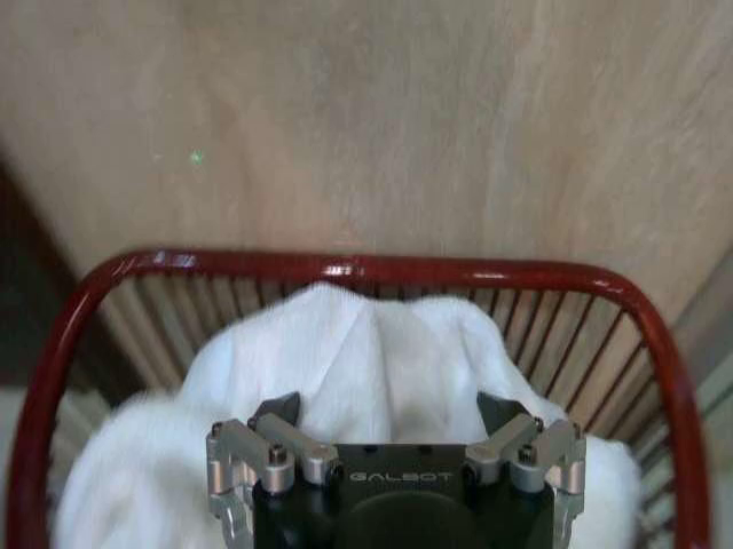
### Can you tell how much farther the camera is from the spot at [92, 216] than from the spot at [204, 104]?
2.0 inches

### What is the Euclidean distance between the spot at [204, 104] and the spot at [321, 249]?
3.9 inches

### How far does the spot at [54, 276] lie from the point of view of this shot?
11.5 inches

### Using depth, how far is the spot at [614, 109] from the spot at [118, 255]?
12.7 inches

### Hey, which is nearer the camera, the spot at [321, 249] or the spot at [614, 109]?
The spot at [614, 109]

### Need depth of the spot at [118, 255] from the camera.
10.6 inches

